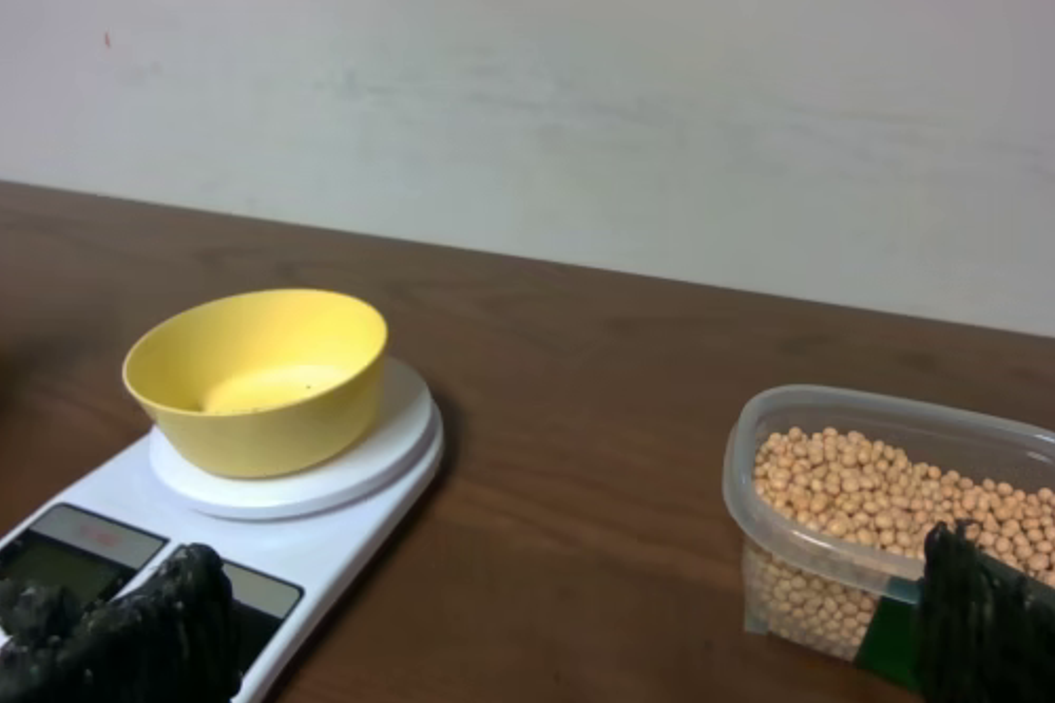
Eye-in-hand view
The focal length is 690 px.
Query: Looking at the pale yellow bowl at [254, 374], how wide is it?
A: 111 millimetres
B: 78 millimetres
C: 158 millimetres
D: 225 millimetres
Result: A: 111 millimetres
Query: From the camera's point of view, which is nearer: the pale yellow bowl at [254, 374] or the white scale?
A: the white scale
B: the pale yellow bowl
Result: A: the white scale
